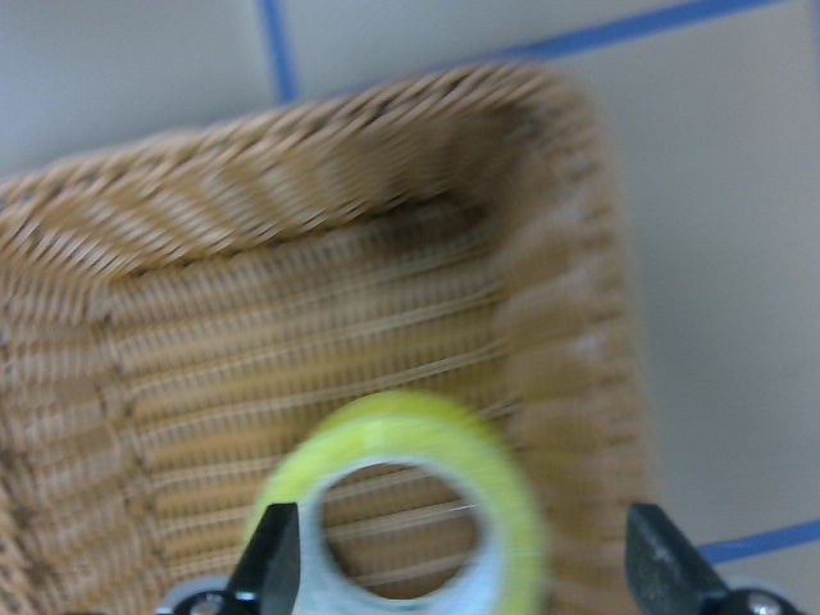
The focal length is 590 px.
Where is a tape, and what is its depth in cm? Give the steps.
Position in the image: (423, 429)
Opposite edges: (256, 503), (536, 503)
Size in the image = 536 - 256 = 280 px
Physical size ≈ 10.7 cm
Distance = focal length * physical size / size in the image = 590 * 10.7 / 280 = 22.5 cm
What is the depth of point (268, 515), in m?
0.139
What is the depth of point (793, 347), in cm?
26.5
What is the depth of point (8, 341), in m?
0.226
